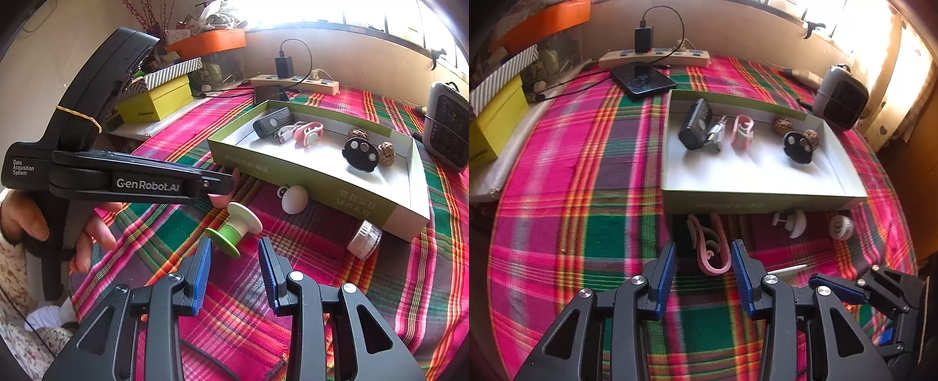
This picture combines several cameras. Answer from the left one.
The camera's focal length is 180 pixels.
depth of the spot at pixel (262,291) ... 11.6 cm
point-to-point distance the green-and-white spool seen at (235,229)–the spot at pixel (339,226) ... 9.0 cm
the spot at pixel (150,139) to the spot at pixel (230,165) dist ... 23.8 cm
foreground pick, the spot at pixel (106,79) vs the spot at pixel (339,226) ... the spot at pixel (106,79)
